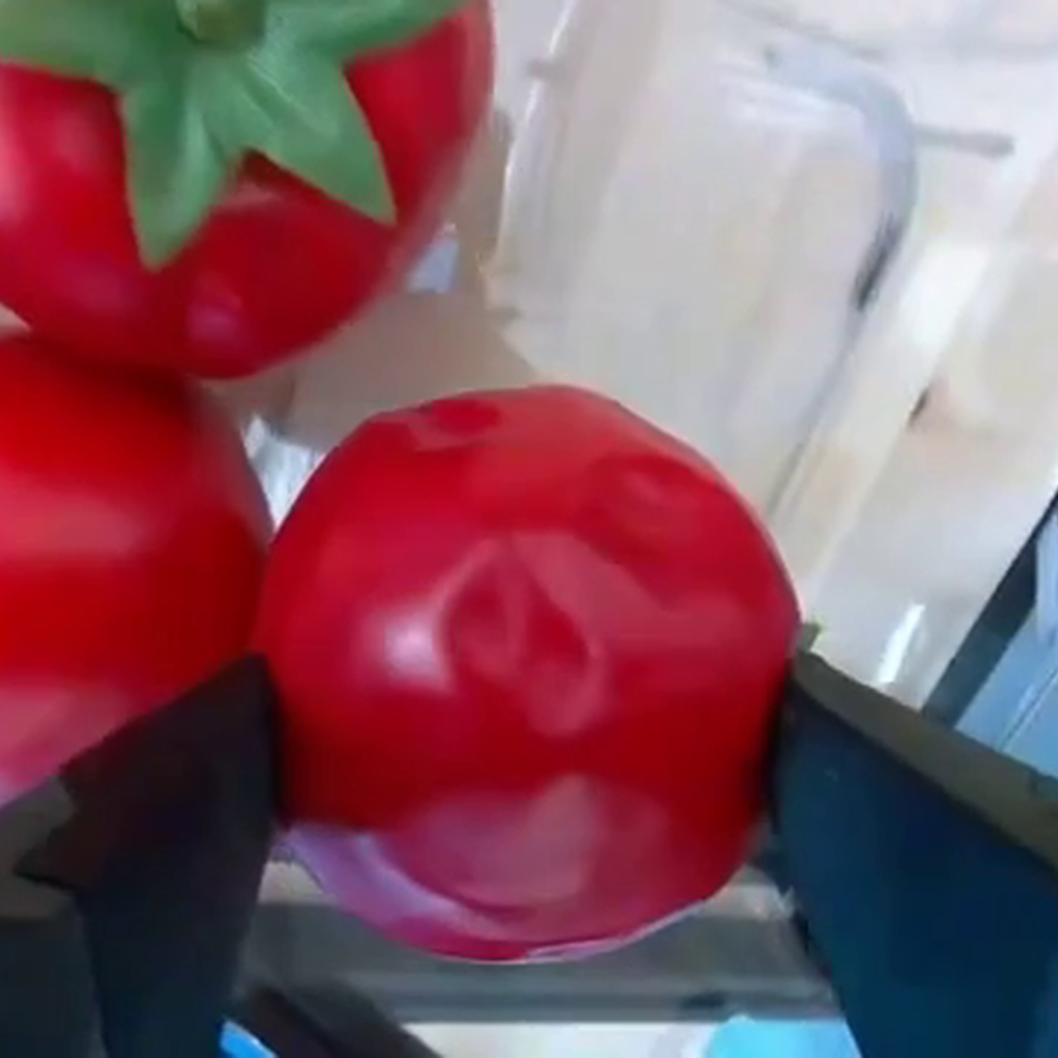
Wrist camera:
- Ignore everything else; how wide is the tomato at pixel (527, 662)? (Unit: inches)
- Something like 2.1 in.
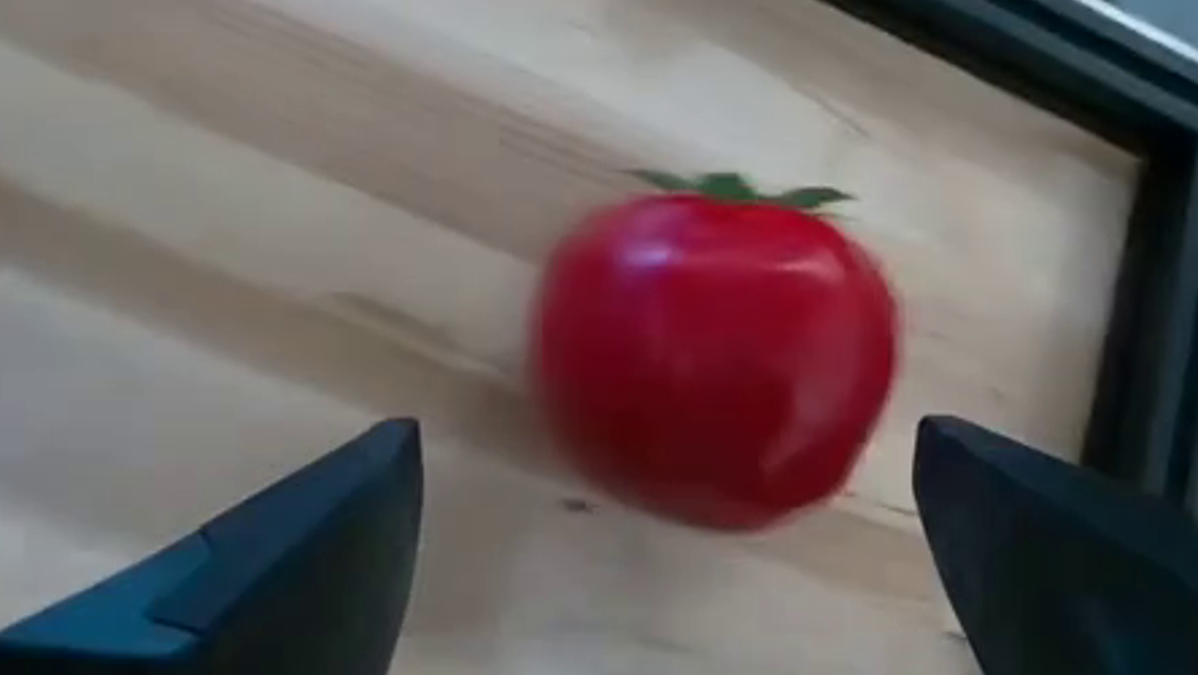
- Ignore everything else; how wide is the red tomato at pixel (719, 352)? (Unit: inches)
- Something like 2.7 in.
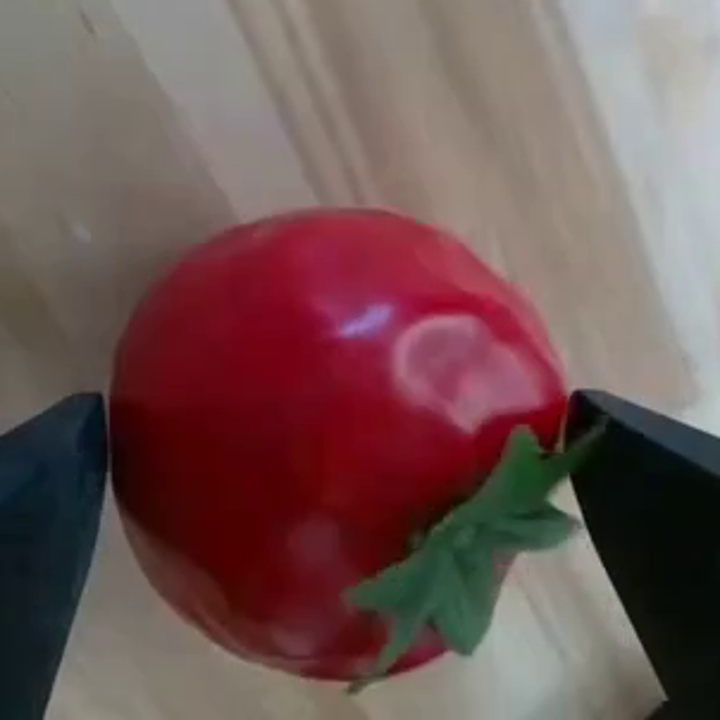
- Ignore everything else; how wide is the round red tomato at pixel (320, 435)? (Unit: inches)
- Something like 2.5 in.
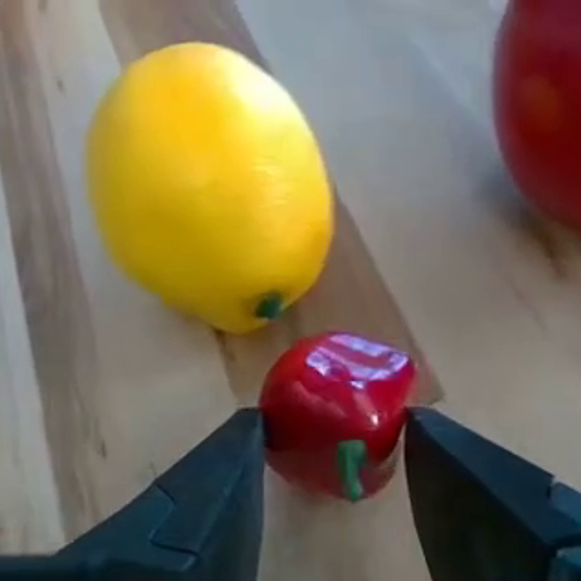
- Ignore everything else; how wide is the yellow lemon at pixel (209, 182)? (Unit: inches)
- Something like 2.3 in.
